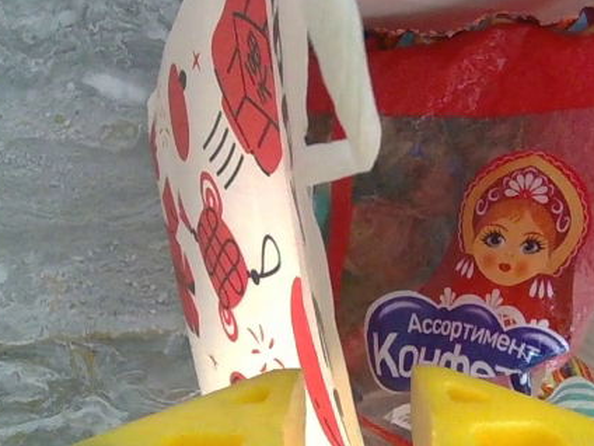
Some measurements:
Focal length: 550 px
| range to the surface at (470, 393) | 7.8 centimetres |
| distance camera to the surface at (77, 368) | 30.7 centimetres |
| camera-to-surface at (52, 407) distance | 30.4 centimetres |
